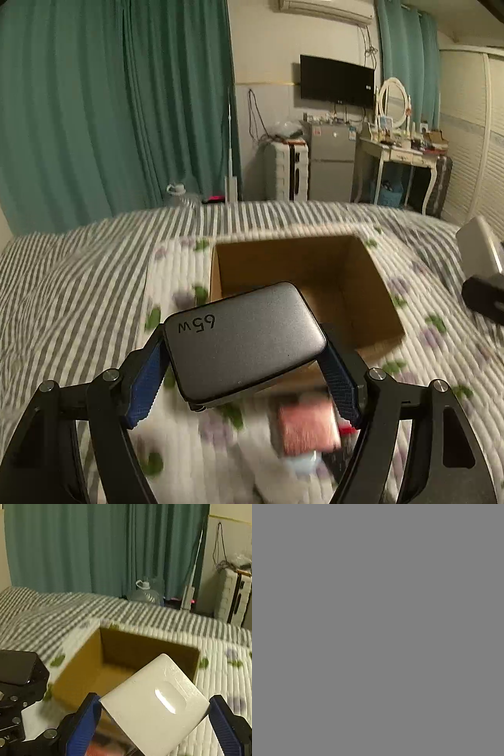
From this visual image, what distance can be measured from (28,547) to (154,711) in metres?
1.276

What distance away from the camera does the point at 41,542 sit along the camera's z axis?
112.2 centimetres

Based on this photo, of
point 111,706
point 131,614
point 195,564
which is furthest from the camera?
point 195,564

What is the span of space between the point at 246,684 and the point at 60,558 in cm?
142.2

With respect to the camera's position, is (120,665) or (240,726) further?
(120,665)

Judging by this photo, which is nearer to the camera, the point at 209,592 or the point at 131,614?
the point at 131,614

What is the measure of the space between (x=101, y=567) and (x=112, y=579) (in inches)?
12.01

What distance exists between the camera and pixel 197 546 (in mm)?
1927

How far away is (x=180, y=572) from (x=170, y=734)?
90.59 inches

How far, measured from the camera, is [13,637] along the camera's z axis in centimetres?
46.9

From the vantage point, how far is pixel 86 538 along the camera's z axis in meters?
1.497

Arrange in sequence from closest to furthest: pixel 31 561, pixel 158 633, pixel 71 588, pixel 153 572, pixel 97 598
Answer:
pixel 158 633 < pixel 97 598 < pixel 31 561 < pixel 71 588 < pixel 153 572

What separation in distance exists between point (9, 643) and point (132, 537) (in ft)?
6.815

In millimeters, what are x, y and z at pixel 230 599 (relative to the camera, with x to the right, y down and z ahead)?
(974, -312, 1593)

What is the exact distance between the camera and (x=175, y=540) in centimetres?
199.5

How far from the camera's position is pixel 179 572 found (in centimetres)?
217.8

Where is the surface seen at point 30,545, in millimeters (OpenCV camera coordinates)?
(-634, -550, 1044)

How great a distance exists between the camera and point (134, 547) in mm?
2206

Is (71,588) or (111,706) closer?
(111,706)

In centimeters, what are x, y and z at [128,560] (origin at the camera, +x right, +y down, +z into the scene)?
(0.7, -87.8, 229.4)

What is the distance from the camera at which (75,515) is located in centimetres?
128.4

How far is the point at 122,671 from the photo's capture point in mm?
453

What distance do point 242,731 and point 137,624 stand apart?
0.537 meters
